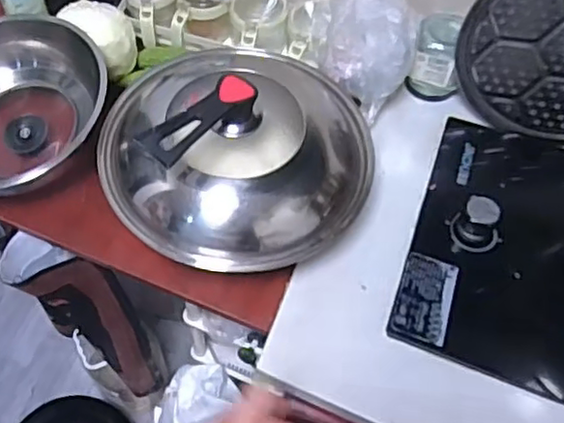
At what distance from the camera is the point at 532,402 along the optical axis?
774 mm

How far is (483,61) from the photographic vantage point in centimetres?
82.8

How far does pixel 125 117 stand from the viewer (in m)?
0.753

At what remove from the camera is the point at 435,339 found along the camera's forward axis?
0.738m

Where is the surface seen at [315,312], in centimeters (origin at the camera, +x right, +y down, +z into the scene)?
(3.4, 11.4, 75.6)

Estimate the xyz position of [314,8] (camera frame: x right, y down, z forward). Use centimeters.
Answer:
(4.3, -28.3, 87.3)

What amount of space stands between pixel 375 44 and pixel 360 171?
16.7 centimetres

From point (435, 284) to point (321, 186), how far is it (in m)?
0.170

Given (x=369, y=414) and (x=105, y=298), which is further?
(x=105, y=298)

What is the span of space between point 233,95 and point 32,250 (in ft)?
1.350

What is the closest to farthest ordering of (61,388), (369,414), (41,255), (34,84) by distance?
(369,414)
(34,84)
(41,255)
(61,388)

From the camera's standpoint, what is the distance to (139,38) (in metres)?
0.901

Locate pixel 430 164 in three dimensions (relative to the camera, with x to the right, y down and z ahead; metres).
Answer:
(0.183, -0.064, 0.850)

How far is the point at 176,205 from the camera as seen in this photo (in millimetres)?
738

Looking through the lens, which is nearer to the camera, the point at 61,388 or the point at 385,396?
the point at 385,396

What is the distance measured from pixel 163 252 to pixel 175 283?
1.63 inches

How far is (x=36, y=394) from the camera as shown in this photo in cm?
140.2

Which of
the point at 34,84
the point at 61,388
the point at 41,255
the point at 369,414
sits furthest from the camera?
the point at 61,388

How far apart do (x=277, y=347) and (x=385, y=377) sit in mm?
118

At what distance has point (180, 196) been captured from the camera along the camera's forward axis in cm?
73.6

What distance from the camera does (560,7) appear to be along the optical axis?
2.520ft

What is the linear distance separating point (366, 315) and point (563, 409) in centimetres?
23.2
